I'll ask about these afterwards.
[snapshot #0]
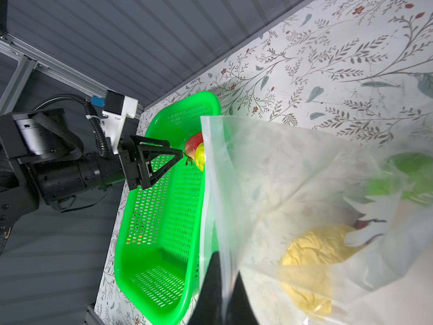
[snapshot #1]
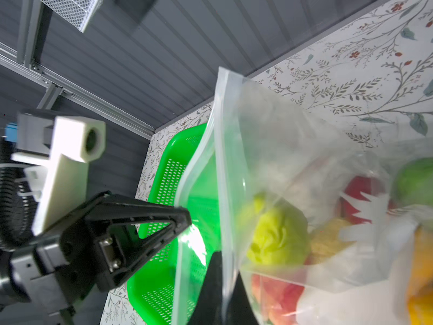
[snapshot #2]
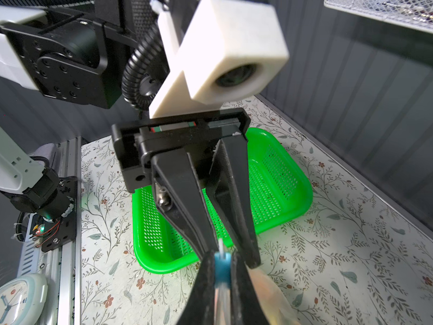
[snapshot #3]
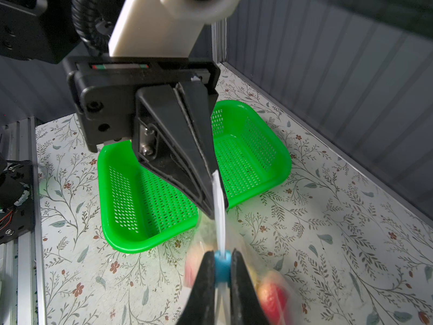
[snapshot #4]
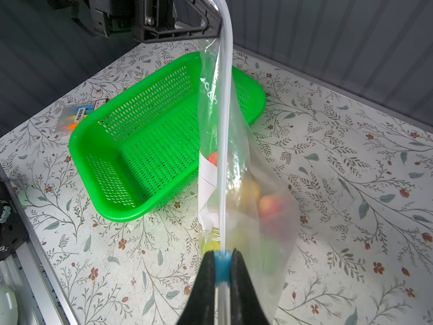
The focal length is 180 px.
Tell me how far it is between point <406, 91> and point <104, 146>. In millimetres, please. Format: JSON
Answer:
{"estimate_mm": 711}
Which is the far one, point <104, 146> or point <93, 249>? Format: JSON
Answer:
{"estimate": "point <104, 146>"}
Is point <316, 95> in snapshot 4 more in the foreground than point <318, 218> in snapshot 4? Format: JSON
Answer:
{"estimate": false}
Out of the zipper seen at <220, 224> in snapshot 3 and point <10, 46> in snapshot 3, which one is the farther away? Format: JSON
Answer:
{"estimate": "point <10, 46> in snapshot 3"}
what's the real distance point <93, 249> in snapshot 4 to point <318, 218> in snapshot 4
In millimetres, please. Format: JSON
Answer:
{"estimate_mm": 439}
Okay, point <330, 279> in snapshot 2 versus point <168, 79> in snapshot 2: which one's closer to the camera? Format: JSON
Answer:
{"estimate": "point <168, 79> in snapshot 2"}
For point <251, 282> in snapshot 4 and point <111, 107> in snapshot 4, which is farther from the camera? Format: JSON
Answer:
{"estimate": "point <111, 107> in snapshot 4"}
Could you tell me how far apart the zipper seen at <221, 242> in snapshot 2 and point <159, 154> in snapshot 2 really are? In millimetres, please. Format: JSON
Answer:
{"estimate_mm": 59}
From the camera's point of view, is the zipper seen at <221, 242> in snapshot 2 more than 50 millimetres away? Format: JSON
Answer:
{"estimate": true}
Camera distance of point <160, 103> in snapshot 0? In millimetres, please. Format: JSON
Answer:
{"estimate_mm": 720}
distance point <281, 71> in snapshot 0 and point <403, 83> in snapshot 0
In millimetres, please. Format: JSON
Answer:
{"estimate_mm": 193}
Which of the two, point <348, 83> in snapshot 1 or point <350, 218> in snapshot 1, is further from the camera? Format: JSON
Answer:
{"estimate": "point <348, 83> in snapshot 1"}
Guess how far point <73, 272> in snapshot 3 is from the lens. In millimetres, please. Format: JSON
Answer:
{"estimate_mm": 364}
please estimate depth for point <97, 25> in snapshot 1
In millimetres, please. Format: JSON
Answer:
{"estimate_mm": 488}
